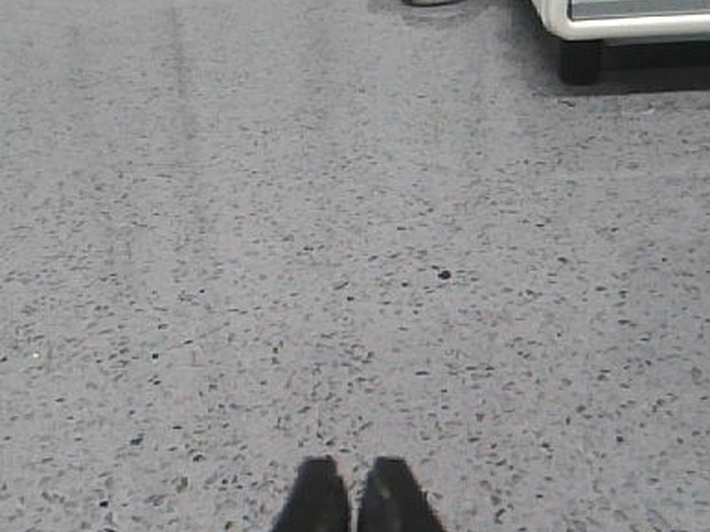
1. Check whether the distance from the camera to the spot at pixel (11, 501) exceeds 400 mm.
Nope.
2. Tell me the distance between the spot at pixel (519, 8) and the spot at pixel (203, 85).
184 mm.
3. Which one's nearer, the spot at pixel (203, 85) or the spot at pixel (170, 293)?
The spot at pixel (170, 293).
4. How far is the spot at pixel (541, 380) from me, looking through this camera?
226 mm.
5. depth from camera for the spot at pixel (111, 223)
310 mm.
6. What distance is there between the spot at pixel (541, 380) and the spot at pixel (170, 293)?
113 mm.
